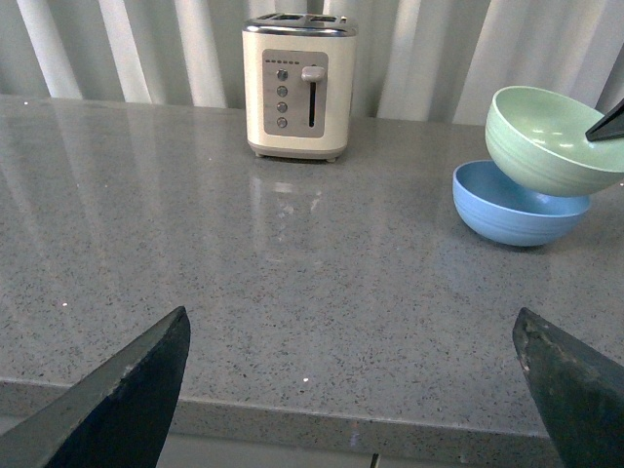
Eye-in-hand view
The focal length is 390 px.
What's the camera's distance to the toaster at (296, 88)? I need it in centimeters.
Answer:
around 50.1 cm
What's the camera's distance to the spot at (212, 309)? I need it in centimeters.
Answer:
around 30.9 cm
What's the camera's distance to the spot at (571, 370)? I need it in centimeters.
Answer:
around 8.0 cm
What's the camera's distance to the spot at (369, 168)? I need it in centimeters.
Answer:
around 57.2 cm
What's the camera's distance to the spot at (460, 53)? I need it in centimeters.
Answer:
around 73.9 cm
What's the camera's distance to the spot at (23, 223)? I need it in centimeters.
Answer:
around 41.1 cm
